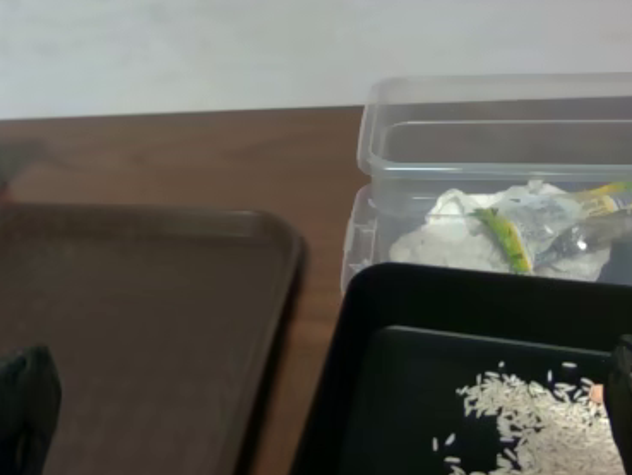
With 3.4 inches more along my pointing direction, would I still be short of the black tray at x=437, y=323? yes
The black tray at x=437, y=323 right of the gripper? yes
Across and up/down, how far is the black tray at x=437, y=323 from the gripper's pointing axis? 2.6 inches right and 5.2 inches down
